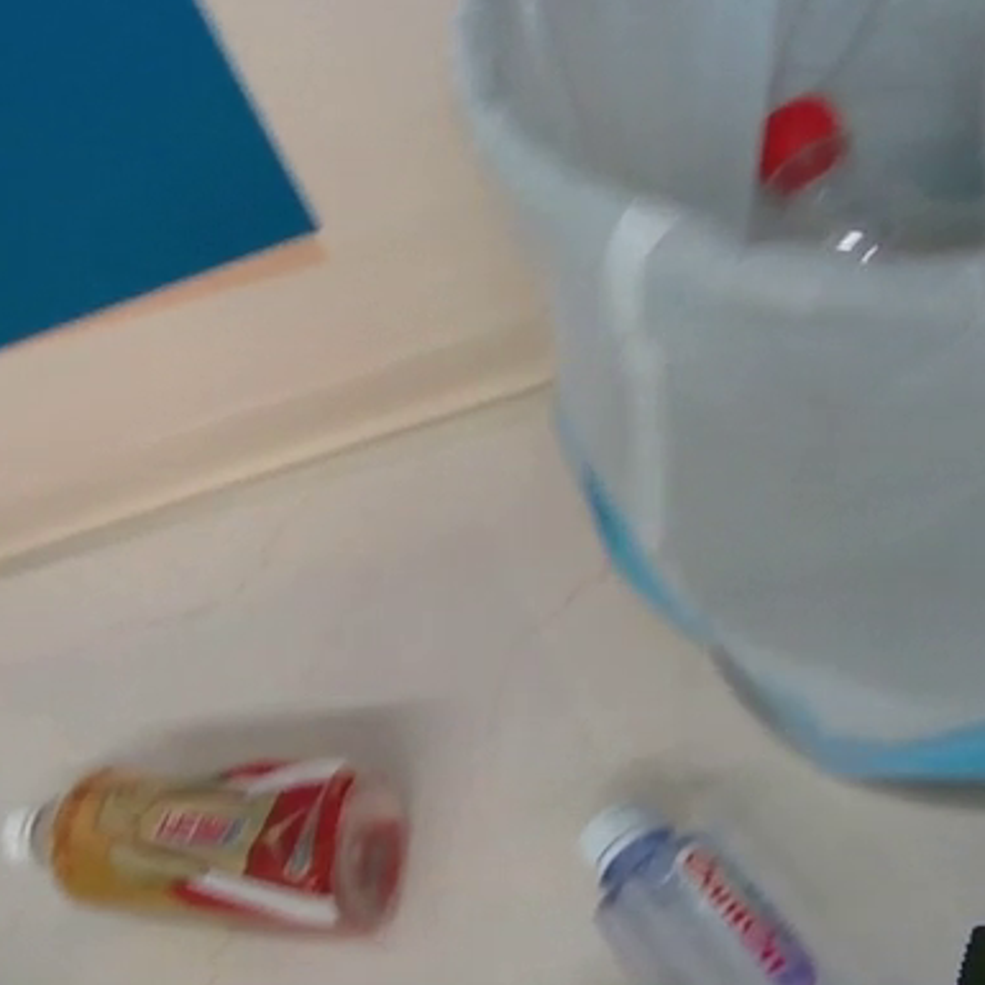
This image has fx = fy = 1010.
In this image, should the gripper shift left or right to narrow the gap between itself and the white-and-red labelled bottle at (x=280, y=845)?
left

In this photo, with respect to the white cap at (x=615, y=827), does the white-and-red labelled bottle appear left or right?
left

